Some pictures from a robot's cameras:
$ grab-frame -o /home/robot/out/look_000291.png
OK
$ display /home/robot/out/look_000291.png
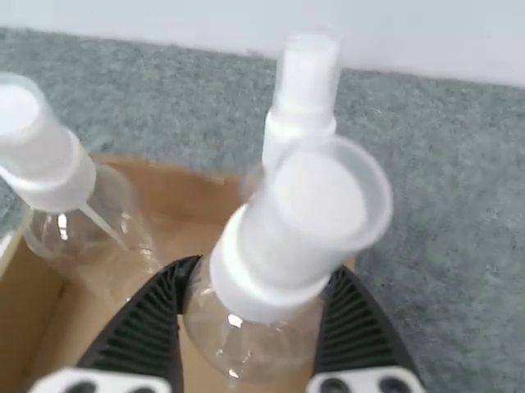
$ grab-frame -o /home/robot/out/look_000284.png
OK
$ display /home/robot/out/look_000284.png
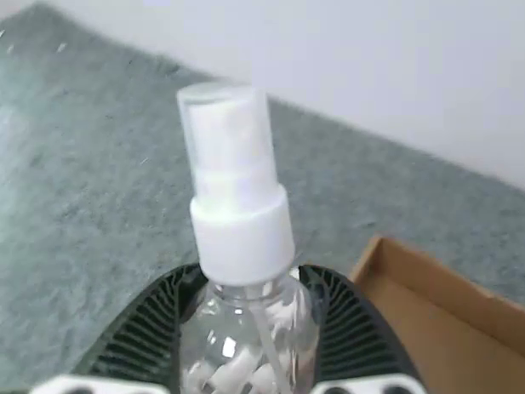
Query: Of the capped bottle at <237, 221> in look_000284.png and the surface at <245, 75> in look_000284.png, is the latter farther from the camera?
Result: yes
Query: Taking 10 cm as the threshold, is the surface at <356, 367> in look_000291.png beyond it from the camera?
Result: no
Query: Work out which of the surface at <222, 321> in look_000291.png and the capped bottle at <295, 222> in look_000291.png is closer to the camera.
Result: I'd say the capped bottle at <295, 222> in look_000291.png.
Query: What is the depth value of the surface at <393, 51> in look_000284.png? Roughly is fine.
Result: The surface at <393, 51> in look_000284.png sits about 45 cm away.
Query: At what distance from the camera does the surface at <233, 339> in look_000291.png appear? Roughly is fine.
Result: 10 cm or so.
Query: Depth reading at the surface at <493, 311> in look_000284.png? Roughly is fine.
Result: 35 cm or so.
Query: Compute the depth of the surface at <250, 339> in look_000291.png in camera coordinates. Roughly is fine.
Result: Looks like 10 cm.
